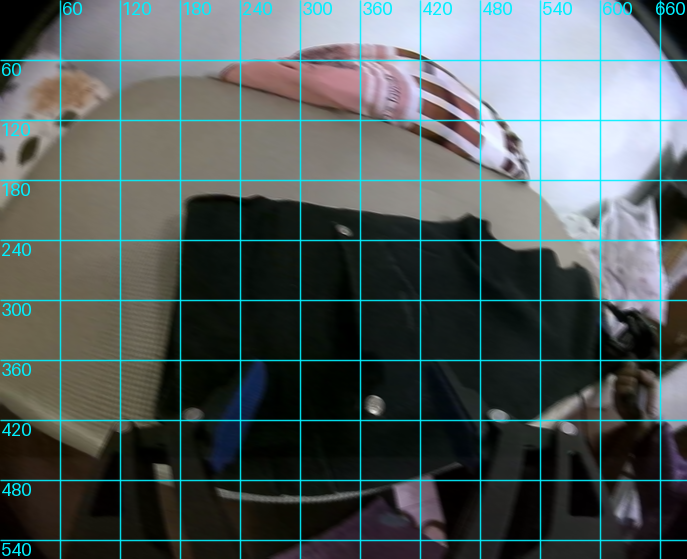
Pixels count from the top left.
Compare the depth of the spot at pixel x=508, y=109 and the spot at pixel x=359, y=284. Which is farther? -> The spot at pixel x=508, y=109
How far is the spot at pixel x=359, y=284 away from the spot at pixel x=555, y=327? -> About 30.0cm
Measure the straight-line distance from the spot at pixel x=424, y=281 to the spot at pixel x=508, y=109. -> About 78.3cm
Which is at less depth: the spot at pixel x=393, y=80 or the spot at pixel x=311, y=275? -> The spot at pixel x=311, y=275
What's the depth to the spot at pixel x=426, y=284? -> About 21.6cm
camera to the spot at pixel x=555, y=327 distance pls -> About 28.2cm
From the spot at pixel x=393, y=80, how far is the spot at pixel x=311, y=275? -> About 46.8cm
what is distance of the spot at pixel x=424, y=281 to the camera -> About 21.8cm
